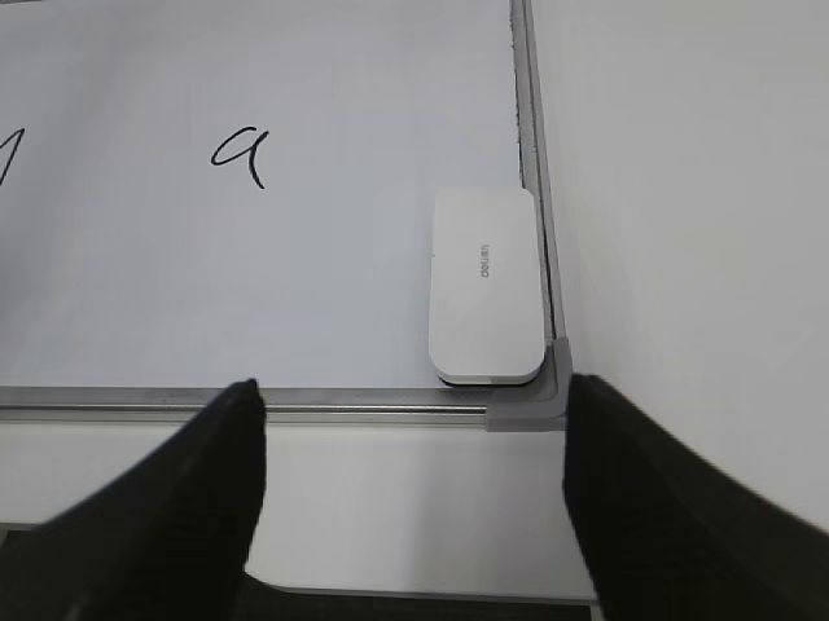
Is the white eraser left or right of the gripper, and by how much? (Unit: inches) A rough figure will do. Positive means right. +2
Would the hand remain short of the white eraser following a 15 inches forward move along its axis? no
